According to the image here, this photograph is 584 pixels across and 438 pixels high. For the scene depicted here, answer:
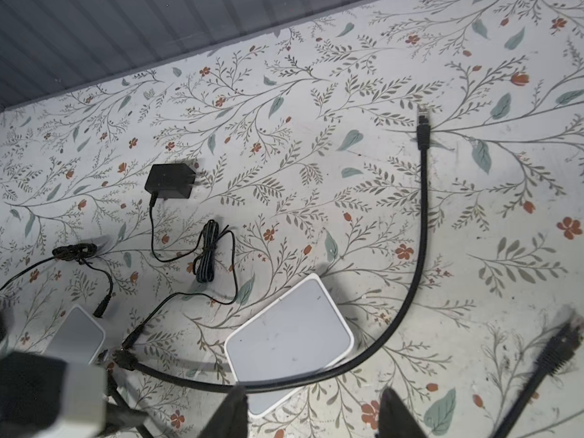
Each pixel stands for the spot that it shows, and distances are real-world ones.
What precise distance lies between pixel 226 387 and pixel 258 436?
0.047 metres

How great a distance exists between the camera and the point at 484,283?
240 millimetres

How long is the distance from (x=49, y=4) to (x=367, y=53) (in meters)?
0.499

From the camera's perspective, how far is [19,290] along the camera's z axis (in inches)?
17.37

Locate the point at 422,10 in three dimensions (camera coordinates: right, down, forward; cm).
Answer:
(16.1, -23.9, 37.9)

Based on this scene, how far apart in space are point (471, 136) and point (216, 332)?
0.307m

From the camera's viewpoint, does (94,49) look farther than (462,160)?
Yes

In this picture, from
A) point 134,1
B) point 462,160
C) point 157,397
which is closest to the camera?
point 462,160

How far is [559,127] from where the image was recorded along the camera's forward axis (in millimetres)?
265

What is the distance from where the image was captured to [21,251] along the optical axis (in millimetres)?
474

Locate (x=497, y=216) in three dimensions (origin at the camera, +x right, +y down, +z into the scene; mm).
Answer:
(177, -2, 256)

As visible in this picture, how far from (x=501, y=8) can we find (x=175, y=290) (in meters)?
0.465

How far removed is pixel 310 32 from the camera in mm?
438

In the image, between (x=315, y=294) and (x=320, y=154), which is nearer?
(x=315, y=294)

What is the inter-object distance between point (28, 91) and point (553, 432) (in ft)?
3.119

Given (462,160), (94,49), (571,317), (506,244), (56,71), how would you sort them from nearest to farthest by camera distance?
1. (571,317)
2. (506,244)
3. (462,160)
4. (94,49)
5. (56,71)

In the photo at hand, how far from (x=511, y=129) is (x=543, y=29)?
121 mm

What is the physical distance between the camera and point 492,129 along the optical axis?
0.943ft

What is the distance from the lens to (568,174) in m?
0.247

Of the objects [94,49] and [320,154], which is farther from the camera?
[94,49]

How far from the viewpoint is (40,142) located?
0.575m

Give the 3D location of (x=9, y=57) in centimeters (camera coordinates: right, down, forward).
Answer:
(-51.3, -27.7, 61.3)

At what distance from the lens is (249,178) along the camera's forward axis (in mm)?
374
